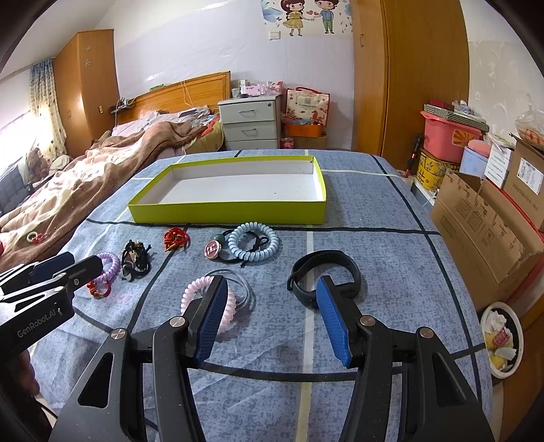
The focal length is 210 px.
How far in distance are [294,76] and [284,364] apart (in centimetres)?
186.2

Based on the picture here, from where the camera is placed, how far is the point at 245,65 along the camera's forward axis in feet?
4.515

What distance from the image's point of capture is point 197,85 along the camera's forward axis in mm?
1443

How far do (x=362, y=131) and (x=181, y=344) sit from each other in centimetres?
153.3

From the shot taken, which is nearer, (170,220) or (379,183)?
(170,220)

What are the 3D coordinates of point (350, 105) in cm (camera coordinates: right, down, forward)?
(67.2, -104.4, 145.9)

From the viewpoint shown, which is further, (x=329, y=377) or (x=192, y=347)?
(x=329, y=377)

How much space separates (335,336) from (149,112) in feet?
7.670

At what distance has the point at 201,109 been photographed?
143.9 centimetres

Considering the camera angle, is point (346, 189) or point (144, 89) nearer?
point (346, 189)

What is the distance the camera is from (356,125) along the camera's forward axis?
4.645 ft

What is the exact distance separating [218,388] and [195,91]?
2.005 metres

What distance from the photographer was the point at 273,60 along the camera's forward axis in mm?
1320

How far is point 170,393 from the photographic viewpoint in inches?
1.60

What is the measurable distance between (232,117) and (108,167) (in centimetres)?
88.7

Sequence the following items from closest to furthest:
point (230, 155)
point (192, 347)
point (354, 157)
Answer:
1. point (192, 347)
2. point (354, 157)
3. point (230, 155)

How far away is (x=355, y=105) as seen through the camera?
1.352m

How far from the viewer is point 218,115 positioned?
145.9 cm

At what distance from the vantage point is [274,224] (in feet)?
0.814

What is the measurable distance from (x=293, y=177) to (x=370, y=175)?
14.4cm

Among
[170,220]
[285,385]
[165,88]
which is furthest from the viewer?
[165,88]

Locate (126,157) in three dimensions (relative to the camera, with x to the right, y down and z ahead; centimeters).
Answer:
(-76.3, -37.8, 87.3)

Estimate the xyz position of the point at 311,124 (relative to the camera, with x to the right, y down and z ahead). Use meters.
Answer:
(0.323, -0.813, 1.476)
